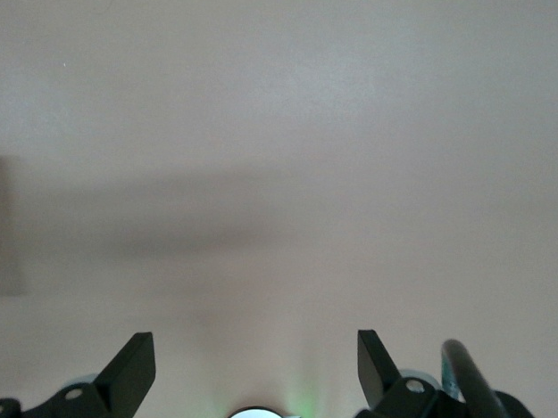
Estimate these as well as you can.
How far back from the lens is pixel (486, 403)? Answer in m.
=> It's about 0.093 m away.
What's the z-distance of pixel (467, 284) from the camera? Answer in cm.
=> 64.1 cm.
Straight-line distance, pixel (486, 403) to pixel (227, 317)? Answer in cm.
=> It comes to 59.7 cm.
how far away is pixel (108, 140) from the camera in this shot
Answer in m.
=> The camera is 0.567 m from pixel (108, 140).
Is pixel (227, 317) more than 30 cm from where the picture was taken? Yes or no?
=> yes
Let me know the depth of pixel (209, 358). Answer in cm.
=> That's 67.0 cm.
